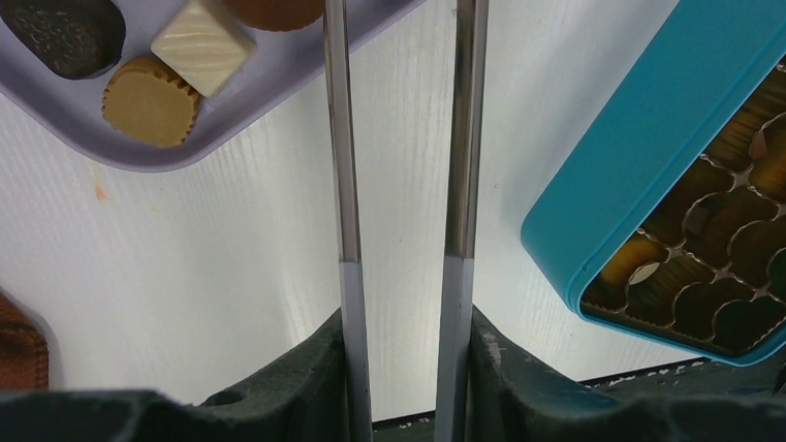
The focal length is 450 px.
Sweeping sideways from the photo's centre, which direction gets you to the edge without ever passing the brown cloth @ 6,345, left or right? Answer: right
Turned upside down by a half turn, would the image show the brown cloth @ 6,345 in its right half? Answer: yes
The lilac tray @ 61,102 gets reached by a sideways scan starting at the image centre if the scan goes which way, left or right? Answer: left
